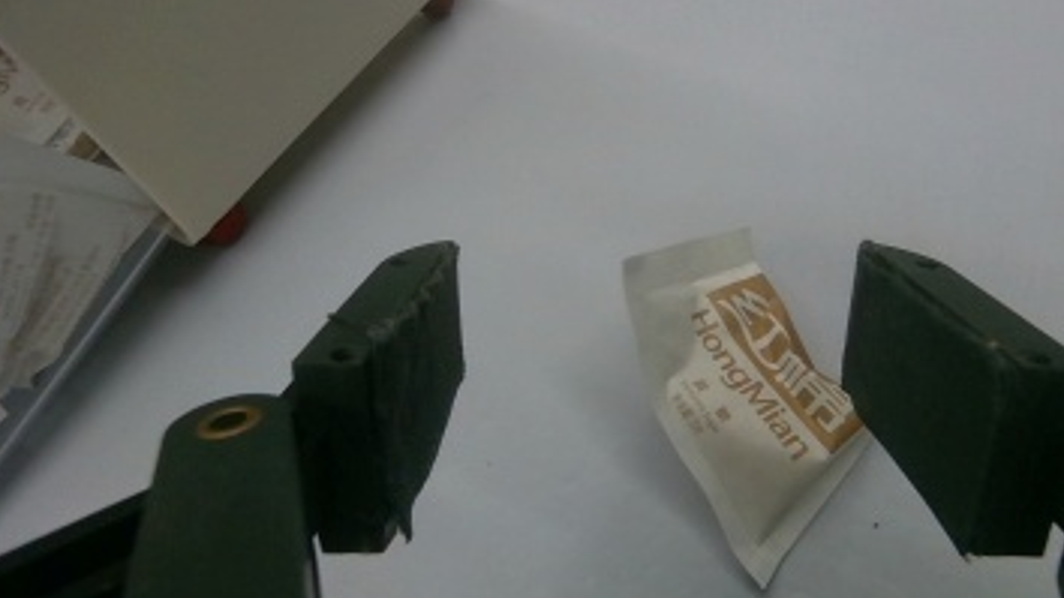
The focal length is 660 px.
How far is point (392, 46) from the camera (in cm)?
25.2
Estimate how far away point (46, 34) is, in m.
0.133
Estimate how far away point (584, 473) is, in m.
0.144
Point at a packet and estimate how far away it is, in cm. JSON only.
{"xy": [761, 422], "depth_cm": 13.3}
